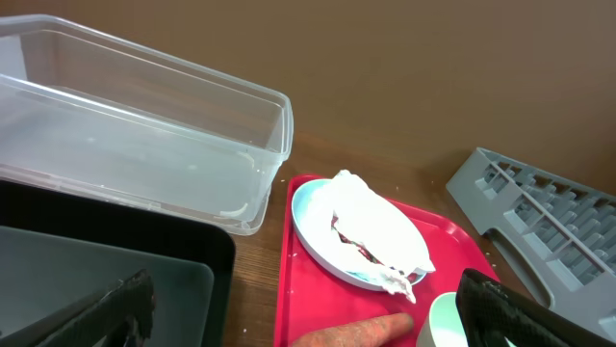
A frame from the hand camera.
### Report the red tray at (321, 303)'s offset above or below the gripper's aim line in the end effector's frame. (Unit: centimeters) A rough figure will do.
down: 17 cm

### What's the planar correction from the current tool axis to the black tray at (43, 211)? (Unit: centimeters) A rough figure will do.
left: 21 cm, down: 6 cm

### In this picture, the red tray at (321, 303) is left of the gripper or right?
right

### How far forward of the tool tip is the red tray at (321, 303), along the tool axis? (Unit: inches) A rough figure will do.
6 in

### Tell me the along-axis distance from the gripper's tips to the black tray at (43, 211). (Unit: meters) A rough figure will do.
0.14 m

